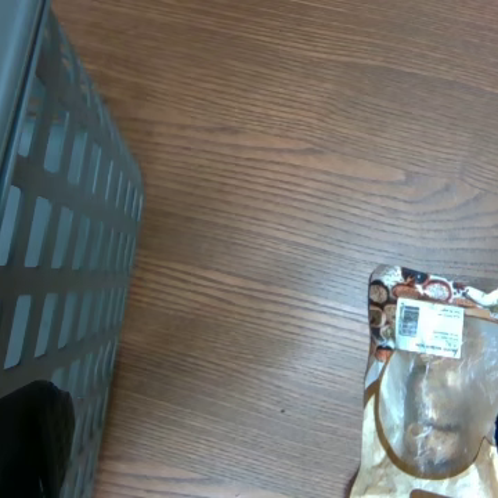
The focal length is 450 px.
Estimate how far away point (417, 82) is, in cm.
39.1
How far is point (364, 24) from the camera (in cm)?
39.5
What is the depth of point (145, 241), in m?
0.376
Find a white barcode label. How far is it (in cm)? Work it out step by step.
Pixel: (428, 320)
Edges: (396, 323), (461, 333)
Span in the image = √((461 − 396)² + (333 − 323)²) = 66 px
Real span ≈ 4.8 cm
Distance = focal length × real span / span in the image = 450 × 4.8 / 66 = 32.7 cm
